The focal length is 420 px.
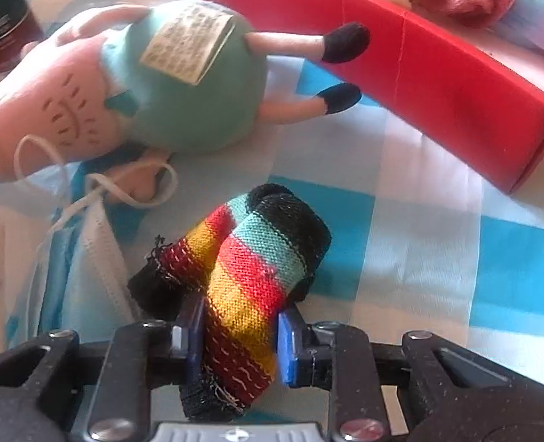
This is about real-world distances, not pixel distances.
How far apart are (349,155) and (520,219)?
95mm

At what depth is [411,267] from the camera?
182mm

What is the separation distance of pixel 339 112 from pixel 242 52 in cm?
7.3

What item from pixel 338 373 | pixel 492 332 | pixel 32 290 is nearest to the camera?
pixel 338 373

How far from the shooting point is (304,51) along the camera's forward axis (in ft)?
0.551

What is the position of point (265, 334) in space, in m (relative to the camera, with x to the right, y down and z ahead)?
(-0.002, 0.033, 0.122)

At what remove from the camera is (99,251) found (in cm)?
19.5

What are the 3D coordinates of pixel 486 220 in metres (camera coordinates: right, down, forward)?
(0.104, 0.000, 0.188)

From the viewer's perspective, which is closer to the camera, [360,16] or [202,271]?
[202,271]

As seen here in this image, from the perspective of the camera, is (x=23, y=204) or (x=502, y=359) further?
(x=23, y=204)

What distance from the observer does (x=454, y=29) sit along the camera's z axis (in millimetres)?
193

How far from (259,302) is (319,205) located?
8.7 centimetres

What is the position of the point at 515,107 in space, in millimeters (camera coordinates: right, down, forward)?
(100, -45, 148)

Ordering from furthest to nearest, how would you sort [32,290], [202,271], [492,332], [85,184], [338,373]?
[85,184]
[32,290]
[492,332]
[202,271]
[338,373]

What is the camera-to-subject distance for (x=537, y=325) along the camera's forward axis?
6.46 inches

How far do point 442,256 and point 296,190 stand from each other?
0.076 meters

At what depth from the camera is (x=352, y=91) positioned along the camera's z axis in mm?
200

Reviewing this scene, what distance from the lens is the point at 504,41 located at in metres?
0.198

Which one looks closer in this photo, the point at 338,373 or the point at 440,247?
the point at 338,373

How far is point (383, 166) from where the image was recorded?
20.6cm

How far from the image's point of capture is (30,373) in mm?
72

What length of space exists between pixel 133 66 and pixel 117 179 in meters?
0.065

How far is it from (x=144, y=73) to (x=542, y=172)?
0.204m
